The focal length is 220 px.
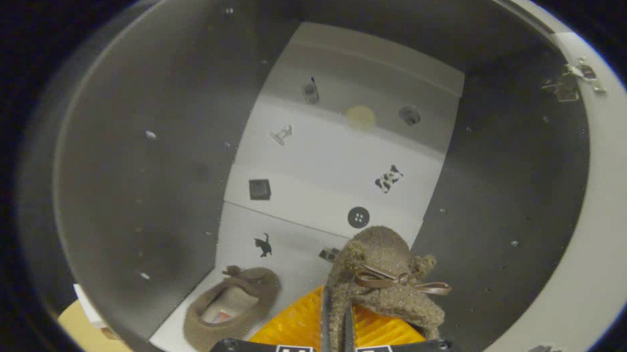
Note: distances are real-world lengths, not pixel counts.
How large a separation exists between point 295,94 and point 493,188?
0.34 m

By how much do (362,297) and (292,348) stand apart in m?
0.06

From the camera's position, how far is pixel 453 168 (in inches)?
11.95

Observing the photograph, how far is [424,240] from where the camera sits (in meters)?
0.31

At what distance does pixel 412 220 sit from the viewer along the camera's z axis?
34.6cm

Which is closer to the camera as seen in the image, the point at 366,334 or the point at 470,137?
the point at 366,334

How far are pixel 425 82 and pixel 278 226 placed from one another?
0.41 meters

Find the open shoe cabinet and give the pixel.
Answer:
(152, 180)

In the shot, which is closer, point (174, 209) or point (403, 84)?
point (174, 209)

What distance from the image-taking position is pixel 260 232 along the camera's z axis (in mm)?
362

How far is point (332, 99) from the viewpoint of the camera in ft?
1.15

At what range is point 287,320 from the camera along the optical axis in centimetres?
8.3

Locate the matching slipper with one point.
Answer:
[229,307]

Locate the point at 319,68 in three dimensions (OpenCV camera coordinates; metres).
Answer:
(0.006, -0.228, 0.350)

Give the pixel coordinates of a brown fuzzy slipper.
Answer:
[387, 273]

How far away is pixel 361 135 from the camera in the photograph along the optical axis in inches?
13.77

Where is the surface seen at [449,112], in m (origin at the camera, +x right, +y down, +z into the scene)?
(0.251, -0.150, 0.336)

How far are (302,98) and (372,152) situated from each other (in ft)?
0.53

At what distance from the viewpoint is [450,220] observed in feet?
0.87

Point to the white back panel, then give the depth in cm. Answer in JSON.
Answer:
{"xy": [340, 153], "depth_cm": 35.2}

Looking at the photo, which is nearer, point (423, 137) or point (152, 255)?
point (152, 255)
